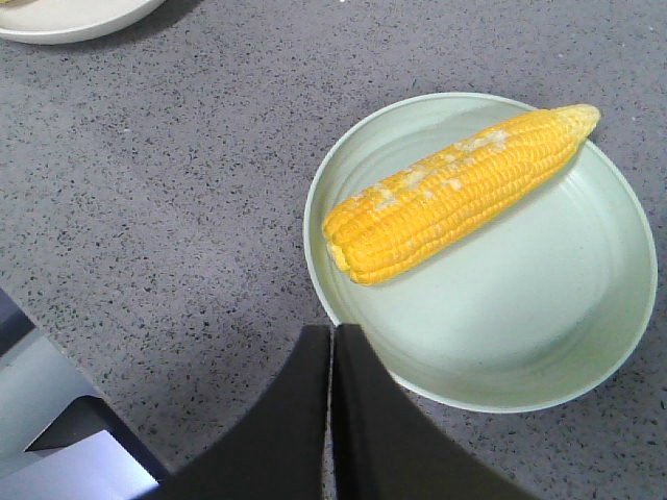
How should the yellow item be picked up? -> Grip it gently across its narrow width near the middle, then lift it straight up.
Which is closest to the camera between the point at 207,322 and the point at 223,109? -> The point at 207,322, I think.
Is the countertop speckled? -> Yes, the countertop has a speckled surface.
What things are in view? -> A corn cob on a pale green plate, part of a white dish, a speckled countertop, a dark gripper finger, and a pale grey and black object at the lower left.
